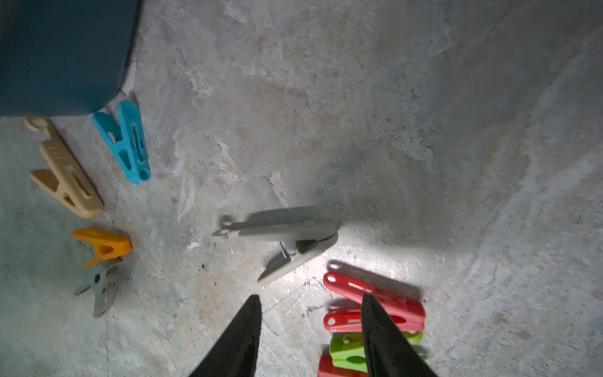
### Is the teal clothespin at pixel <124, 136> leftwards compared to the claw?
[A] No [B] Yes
B

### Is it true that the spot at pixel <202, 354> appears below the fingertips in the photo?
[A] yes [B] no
A

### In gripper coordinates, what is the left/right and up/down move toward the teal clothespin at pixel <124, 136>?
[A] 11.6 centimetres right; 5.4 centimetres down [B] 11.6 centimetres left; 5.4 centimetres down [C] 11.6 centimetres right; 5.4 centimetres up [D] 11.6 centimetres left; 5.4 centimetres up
D

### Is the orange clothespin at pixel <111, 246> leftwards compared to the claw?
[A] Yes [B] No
A

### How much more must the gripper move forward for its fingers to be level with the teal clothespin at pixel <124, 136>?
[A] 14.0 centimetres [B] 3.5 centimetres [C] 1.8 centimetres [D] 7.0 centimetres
D

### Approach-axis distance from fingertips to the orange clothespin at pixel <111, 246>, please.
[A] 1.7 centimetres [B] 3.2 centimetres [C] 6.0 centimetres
C

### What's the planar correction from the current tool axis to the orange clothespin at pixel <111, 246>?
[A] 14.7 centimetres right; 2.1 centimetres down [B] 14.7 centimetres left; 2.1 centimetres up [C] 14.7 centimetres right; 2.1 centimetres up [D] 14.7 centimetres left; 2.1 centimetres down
D

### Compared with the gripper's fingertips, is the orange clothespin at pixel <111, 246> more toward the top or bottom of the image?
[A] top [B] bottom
A

